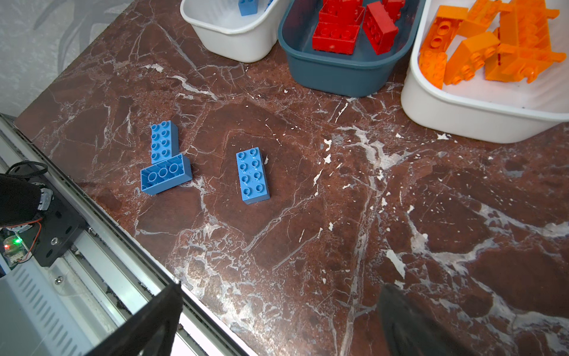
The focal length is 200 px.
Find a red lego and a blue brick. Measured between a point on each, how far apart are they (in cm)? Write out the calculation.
Red lego: at (380, 28), depth ~ 28.0 cm
Blue brick: at (249, 160), depth ~ 26.3 cm
Offset across the image ~ 25.0 cm
Depth offset = 28.0 - 26.3 = 1.7 cm
Total distance = sqrt(offset across the image**2 + depth offset**2) = sqrt(25.0**2 + 1.7**2) = 25.1 cm
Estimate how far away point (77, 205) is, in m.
0.310
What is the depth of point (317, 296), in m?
0.215
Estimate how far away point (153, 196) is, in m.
0.292
